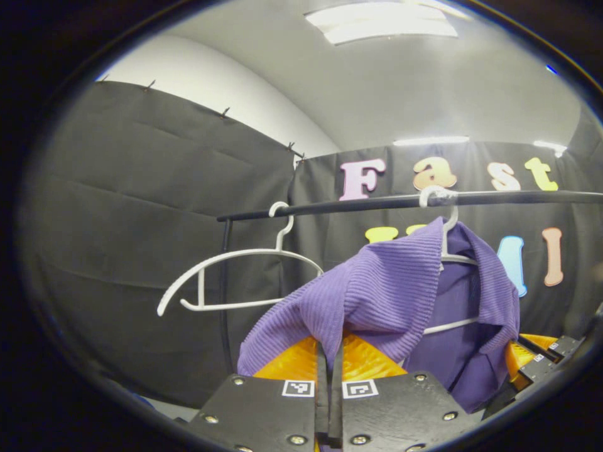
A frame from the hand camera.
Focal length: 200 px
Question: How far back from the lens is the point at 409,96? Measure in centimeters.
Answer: 156.3

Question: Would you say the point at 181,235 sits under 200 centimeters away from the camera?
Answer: yes

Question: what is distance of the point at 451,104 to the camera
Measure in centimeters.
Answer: 140.9

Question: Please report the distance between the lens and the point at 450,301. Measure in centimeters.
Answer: 17.5

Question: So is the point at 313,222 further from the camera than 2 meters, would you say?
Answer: no

